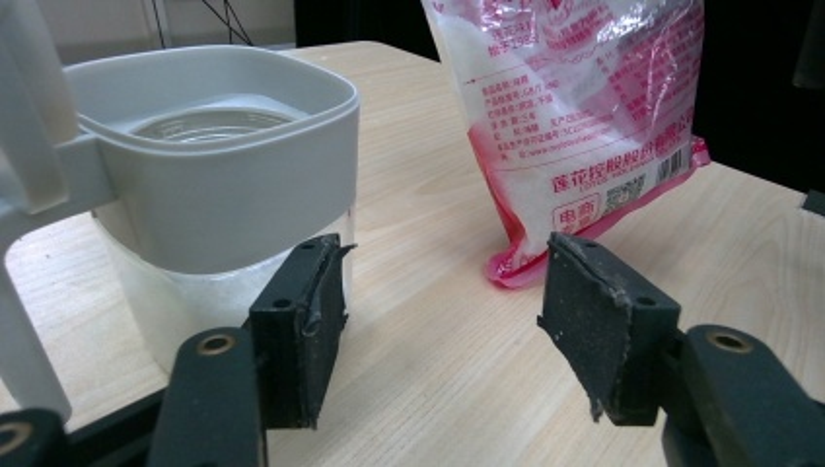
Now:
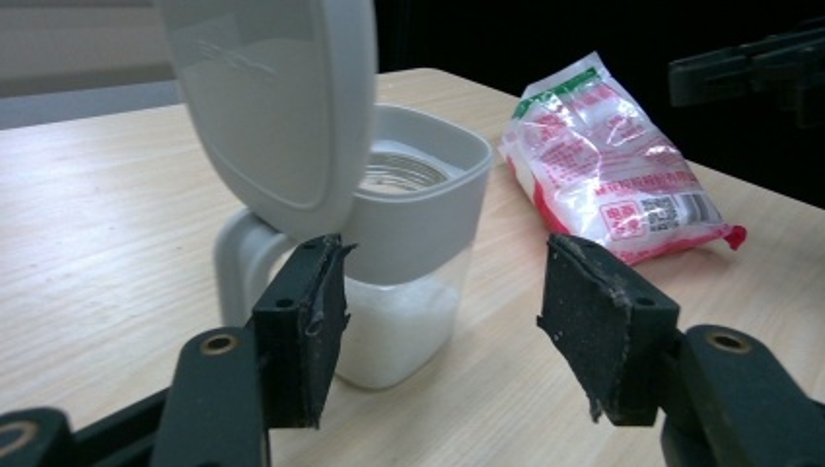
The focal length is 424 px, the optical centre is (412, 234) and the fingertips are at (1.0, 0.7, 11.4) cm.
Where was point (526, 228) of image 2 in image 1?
[450, 206]
